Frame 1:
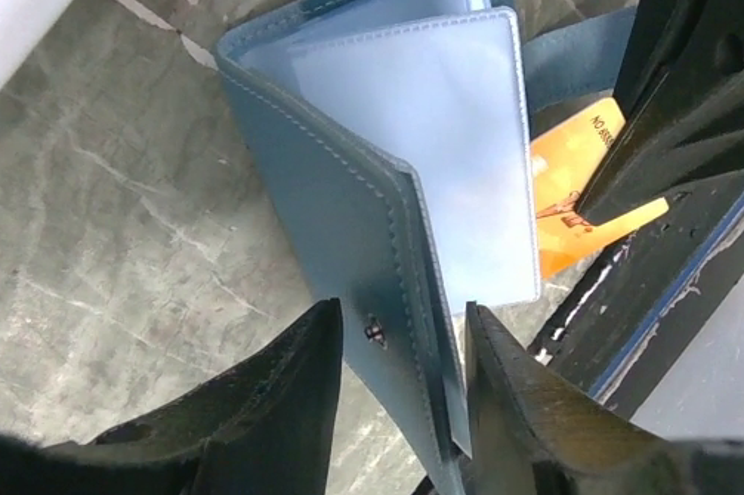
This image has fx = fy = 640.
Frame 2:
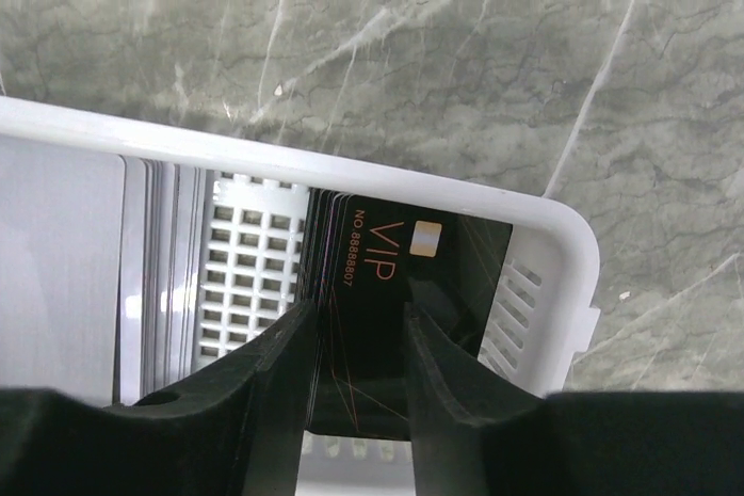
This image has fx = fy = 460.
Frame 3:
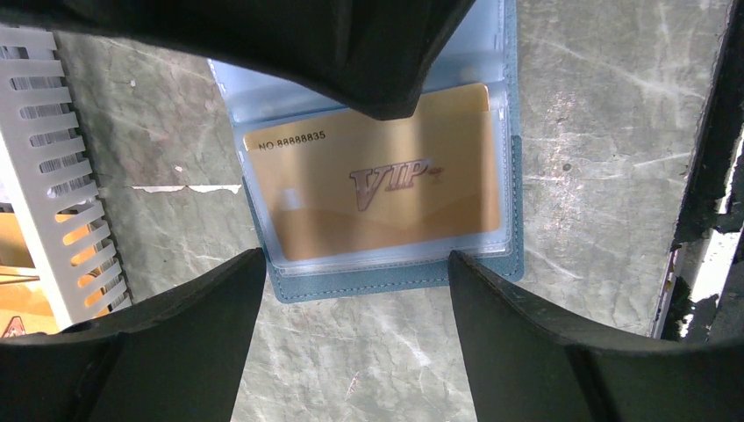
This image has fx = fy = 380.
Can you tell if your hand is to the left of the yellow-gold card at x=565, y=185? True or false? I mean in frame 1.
True

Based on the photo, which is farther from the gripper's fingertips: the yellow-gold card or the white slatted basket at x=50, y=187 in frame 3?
The white slatted basket

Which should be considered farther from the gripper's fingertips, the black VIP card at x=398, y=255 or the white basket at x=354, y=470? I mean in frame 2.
The white basket

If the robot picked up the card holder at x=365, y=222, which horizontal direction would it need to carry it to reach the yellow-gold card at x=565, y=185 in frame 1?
Right

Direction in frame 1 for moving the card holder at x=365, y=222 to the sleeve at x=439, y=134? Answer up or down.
Up

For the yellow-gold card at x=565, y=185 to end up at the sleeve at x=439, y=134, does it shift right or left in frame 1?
Left

